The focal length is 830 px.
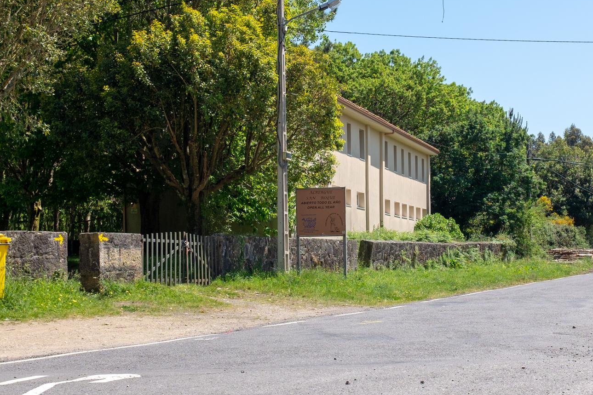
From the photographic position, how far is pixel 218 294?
61.8 feet

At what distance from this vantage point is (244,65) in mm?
22021

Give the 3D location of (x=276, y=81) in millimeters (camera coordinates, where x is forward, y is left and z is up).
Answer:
(22273, 540, 3116)

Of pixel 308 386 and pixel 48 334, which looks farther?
pixel 48 334

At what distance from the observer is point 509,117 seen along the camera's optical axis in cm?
6459

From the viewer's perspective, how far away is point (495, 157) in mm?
52022

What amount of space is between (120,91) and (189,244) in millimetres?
5239

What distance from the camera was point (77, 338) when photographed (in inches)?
480

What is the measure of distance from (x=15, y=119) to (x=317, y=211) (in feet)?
28.7

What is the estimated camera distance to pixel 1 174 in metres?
29.7

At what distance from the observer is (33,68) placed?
21662 mm

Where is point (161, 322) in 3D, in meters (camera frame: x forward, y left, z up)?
(14.65, 2.32, -2.15)

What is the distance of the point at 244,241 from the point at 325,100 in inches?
204

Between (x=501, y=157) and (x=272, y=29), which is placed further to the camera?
(x=501, y=157)

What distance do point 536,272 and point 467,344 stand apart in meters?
25.5

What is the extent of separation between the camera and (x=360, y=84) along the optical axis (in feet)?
194

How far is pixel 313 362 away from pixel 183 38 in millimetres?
15050

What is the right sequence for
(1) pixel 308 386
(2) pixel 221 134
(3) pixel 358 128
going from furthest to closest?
(3) pixel 358 128 → (2) pixel 221 134 → (1) pixel 308 386

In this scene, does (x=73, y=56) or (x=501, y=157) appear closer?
(x=73, y=56)

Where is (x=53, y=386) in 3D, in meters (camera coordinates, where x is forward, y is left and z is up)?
(7.39, 2.09, -1.63)

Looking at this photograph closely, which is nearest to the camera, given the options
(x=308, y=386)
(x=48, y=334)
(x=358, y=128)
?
(x=308, y=386)

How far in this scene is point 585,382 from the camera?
688 centimetres

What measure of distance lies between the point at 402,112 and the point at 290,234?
33.1 meters
